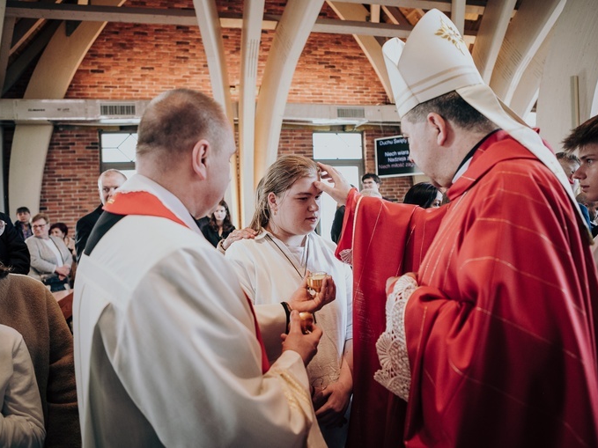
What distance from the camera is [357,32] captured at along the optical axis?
321 inches

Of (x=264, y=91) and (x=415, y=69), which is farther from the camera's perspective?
(x=264, y=91)

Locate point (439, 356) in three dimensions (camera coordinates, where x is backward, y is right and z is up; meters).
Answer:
(-1.18, 0.37, -0.35)

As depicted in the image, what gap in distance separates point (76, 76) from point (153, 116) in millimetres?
9556

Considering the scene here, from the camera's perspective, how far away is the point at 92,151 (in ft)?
31.2

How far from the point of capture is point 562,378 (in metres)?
1.08

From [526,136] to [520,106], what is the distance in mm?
8698

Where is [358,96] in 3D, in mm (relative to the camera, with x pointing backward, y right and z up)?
(-10471, 1385, 2992)

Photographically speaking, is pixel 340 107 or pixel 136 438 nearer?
pixel 136 438

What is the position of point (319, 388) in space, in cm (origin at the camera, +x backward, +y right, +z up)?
(-183, 8, -67)

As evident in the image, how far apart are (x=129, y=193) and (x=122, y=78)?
944cm

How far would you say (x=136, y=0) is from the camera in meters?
9.37

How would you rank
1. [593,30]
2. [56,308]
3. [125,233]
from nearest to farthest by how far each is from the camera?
[125,233], [56,308], [593,30]

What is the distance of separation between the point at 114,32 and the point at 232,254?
30.3 feet

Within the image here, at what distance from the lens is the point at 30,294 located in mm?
1784

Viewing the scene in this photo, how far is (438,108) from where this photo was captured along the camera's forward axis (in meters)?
1.48

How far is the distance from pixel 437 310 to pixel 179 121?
2.87ft

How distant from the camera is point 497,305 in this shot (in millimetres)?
1099

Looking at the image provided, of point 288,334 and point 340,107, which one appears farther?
point 340,107

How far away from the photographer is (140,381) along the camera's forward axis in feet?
3.23

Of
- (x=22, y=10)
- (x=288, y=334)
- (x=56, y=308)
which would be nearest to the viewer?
(x=288, y=334)

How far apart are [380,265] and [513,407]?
0.82 metres

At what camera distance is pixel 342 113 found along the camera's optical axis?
981 centimetres
